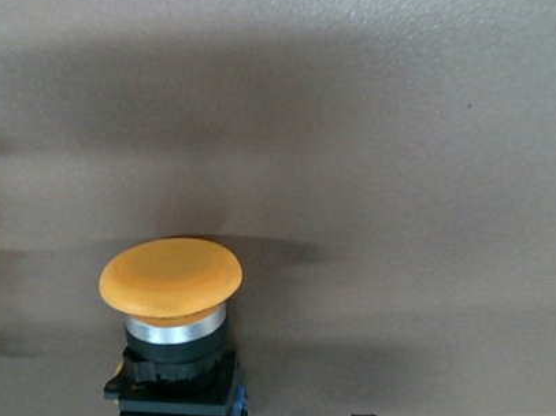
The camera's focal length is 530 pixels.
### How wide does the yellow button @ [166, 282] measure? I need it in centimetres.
Approx. 4 centimetres

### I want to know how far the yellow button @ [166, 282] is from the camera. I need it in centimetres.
Approx. 14 centimetres

